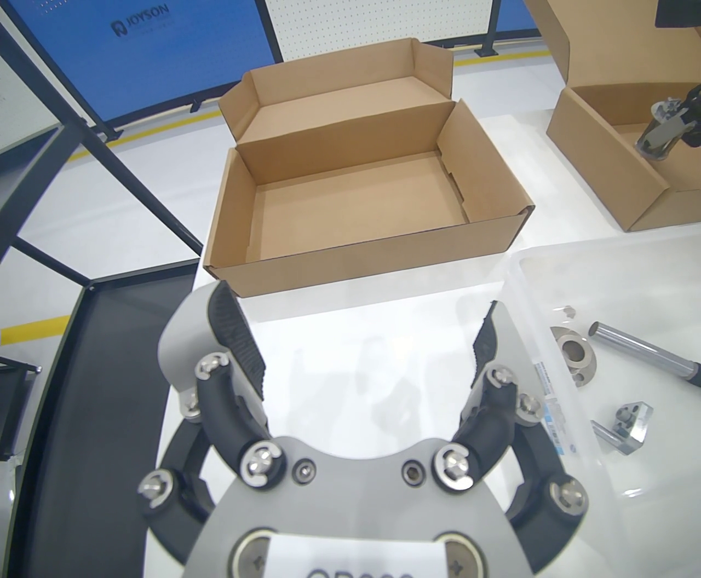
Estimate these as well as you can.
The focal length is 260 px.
What's the z-distance of the point at (x=119, y=362) from the camera?
1) 0.84 m
2) 0.45 m
3) 0.24 m
-> 2
Less than 0.6 m from the camera: is that where the point at (x=263, y=318) is?
1) No
2) Yes
-> 2
Need depth of the point at (x=293, y=206) from the camera.
1) 0.21 m
2) 0.38 m
-> 2
How far does the point at (x=214, y=365) sit from the point at (x=119, y=362)?
1) 0.27 m
2) 0.52 m
-> 2
the point at (x=338, y=212) further than 0.22 m from cam
1) Yes
2) No
-> 1
What's the range from the camera to the point at (x=300, y=121)?
1) 0.77 m
2) 0.40 m
-> 2
